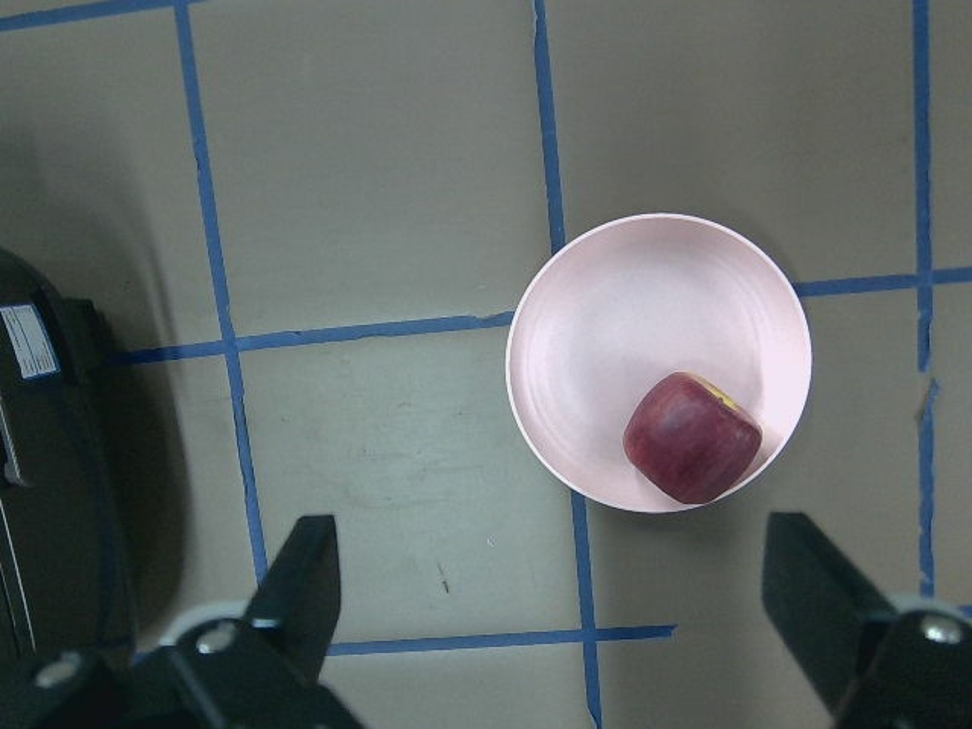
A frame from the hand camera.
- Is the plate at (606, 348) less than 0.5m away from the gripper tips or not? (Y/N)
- Y
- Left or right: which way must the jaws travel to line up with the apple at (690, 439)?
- right
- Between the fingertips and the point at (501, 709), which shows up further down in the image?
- the point at (501, 709)
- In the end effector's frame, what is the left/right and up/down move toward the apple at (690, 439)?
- right 3.7in; down 2.3in
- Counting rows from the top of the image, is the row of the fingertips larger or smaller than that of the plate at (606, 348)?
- larger
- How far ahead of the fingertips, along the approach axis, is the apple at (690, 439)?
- about 9.8in
